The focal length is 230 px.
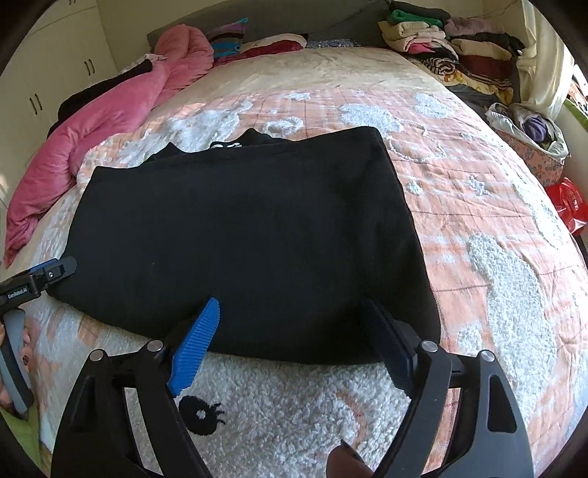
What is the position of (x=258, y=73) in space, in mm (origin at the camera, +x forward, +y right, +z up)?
(663, -125, 624)

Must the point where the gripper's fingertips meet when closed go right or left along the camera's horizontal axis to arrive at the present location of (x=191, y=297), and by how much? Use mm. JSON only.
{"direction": "left", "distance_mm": 63}

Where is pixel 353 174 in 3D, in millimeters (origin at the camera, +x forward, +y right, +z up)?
(172, 49, 54)

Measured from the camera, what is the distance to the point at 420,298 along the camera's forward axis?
0.108m

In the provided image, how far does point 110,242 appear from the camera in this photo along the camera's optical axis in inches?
6.00

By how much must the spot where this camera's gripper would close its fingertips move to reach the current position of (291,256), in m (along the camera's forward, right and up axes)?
(0.006, -0.002, 0.027)

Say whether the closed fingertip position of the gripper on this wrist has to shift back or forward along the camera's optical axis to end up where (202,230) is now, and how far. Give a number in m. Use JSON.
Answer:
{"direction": "forward", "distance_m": 0.025}

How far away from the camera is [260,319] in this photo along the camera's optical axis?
0.387ft

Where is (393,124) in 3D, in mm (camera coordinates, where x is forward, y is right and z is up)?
(274, 148, 170)

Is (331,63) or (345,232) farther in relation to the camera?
(331,63)

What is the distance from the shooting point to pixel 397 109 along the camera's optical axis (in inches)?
12.63

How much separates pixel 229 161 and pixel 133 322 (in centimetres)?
16.6

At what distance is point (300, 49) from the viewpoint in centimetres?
106.2

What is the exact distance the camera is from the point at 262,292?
0.412 ft

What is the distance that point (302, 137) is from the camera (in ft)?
0.878

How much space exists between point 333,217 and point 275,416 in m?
0.128

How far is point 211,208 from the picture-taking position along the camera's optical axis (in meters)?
0.165

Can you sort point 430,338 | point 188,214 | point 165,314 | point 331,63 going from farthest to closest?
point 331,63, point 188,214, point 165,314, point 430,338

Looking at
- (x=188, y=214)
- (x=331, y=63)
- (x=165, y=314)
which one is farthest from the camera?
(x=331, y=63)

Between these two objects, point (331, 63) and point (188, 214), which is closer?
point (188, 214)

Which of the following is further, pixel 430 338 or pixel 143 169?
pixel 143 169

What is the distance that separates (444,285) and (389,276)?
0.052 meters

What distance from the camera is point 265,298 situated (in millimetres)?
123

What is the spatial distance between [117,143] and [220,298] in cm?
57.6

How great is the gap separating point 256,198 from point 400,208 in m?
0.105

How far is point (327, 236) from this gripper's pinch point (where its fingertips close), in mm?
46

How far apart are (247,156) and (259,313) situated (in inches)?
5.99
